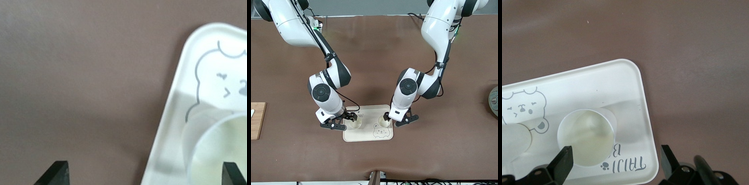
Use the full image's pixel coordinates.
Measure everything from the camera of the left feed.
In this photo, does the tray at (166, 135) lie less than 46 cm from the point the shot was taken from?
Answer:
Yes
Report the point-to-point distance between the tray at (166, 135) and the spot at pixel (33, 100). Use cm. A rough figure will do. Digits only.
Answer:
12
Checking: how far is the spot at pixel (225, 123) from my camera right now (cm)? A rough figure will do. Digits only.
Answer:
23
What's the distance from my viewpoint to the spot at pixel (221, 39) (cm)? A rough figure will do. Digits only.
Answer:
22
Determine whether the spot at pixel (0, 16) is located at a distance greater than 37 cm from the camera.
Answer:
No
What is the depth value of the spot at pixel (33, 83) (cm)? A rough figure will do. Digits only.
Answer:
24
